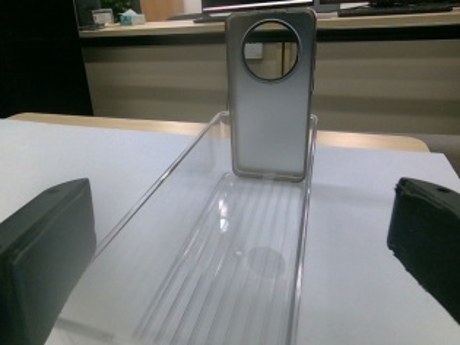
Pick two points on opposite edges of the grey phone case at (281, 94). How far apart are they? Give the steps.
True span ≈ 7.9 cm
Endpoints: (228, 94), (311, 94)
Apparent span = 311 - 228 = 83 px
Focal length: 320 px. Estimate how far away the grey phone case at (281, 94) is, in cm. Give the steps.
Distance = focal length * true span / apparent span = 320 * 7.9 / 83 = 30.5 cm
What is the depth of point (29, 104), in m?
1.527
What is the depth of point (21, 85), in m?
1.482
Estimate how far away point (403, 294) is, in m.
0.207
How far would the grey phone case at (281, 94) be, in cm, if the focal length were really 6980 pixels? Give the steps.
Distance = focal length * true span / apparent span = 6980 * 7.9 / 83 = 664.4 cm
